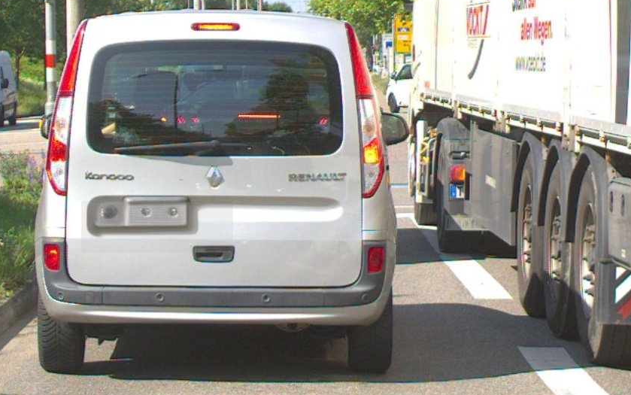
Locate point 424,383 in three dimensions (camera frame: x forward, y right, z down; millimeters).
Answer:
(12608, 530, 898)

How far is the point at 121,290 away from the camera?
1221cm

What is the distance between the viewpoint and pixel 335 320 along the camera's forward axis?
12181mm

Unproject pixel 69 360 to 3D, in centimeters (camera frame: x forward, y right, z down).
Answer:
(1253, -120, 78)

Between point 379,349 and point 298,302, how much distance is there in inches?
26.6

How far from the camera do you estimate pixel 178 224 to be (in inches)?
485

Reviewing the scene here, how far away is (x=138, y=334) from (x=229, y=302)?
0.79 m

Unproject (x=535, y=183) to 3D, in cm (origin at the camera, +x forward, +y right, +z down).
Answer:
(1648, 140, -9)

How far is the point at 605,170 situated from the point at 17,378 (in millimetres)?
3366

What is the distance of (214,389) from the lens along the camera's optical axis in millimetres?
12277

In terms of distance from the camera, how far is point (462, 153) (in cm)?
2165

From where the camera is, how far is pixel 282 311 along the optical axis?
1213 centimetres

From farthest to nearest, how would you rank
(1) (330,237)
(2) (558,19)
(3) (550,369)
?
1. (2) (558,19)
2. (3) (550,369)
3. (1) (330,237)

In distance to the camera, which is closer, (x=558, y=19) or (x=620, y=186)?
(x=620, y=186)

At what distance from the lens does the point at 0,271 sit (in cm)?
1593

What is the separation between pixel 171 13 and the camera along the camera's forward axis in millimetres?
12632

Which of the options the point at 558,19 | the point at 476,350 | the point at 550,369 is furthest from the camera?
the point at 558,19

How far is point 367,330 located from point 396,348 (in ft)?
0.91

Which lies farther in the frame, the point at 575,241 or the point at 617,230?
the point at 575,241

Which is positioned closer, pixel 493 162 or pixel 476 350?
pixel 476 350

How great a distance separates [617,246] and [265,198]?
2067 millimetres

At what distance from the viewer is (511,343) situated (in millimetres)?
14362

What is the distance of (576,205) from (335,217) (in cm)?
298
